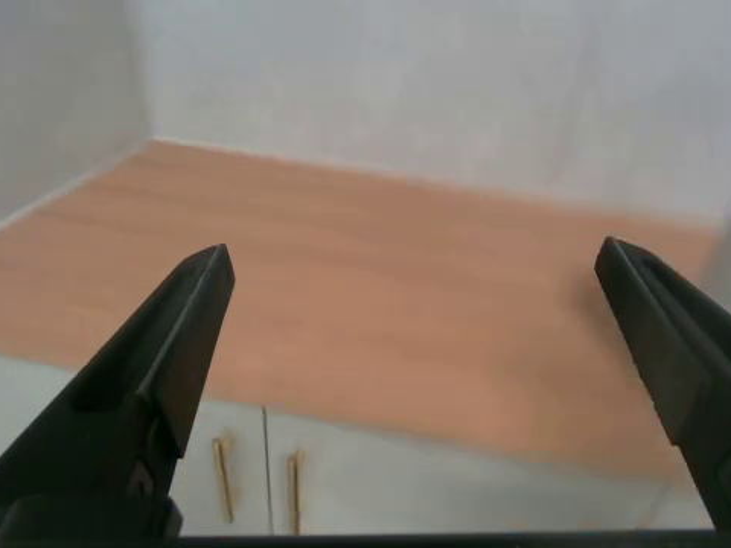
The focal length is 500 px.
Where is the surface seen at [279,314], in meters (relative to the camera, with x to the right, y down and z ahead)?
(-0.098, 0.046, 0.565)

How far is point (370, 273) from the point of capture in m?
0.654

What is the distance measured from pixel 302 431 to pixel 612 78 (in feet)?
2.519

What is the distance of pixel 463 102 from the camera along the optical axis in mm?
885

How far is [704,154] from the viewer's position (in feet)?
2.853

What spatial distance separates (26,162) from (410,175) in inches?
25.10

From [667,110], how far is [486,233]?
40.3cm

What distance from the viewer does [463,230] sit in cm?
79.2

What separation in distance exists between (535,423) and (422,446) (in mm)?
111

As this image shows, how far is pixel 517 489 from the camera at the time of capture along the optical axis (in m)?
0.501

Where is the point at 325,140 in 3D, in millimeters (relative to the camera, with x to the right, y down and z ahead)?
(-79, -261, 968)

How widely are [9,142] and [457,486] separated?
760 mm

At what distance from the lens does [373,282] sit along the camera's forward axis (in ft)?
2.091

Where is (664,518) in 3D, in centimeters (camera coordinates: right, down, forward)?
(31.1, 25.4, 49.2)

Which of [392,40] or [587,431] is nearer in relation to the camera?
[587,431]

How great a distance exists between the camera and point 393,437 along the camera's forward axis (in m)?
0.478

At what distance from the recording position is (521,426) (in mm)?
458

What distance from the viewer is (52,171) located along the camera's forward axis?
2.600ft

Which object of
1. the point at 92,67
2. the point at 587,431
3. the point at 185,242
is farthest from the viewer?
the point at 92,67

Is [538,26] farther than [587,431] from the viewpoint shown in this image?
Yes

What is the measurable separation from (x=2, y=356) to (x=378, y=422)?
0.379 metres

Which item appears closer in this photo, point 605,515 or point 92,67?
point 605,515

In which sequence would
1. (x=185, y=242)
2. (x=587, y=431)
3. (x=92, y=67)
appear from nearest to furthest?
(x=587, y=431), (x=185, y=242), (x=92, y=67)
